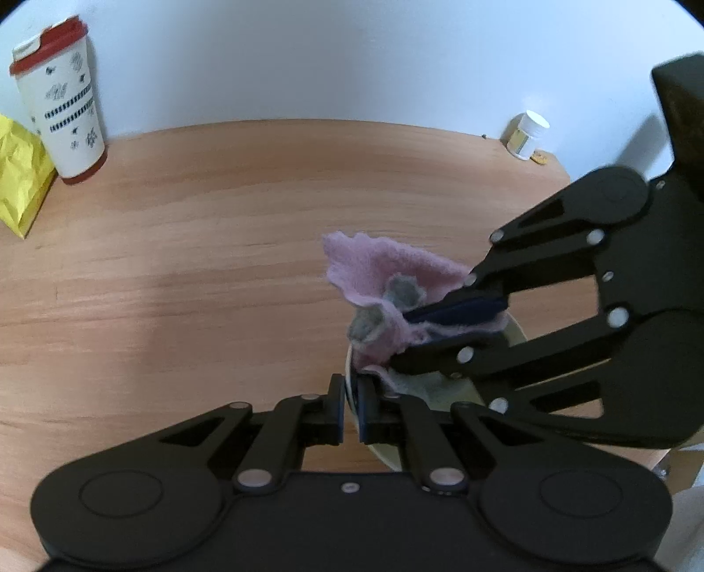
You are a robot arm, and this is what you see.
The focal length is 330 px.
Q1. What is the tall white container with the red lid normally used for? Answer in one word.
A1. Drinking

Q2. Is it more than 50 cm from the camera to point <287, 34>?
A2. no

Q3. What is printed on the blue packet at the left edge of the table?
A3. The packet at the left edge is yellow, not blue, and no print is clearly visible on it.

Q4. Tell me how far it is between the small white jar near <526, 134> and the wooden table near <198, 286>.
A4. 43.5 cm

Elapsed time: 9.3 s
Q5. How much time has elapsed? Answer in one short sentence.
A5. The elapsed time is 9.3 seconds.

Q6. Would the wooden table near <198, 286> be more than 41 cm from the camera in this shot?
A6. no

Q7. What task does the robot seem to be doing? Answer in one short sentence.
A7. Two grippers seem to be handling a pink and grey cloth at a pale round dish, perhaps to wipe it.

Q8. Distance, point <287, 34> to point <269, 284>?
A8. 25.3 cm

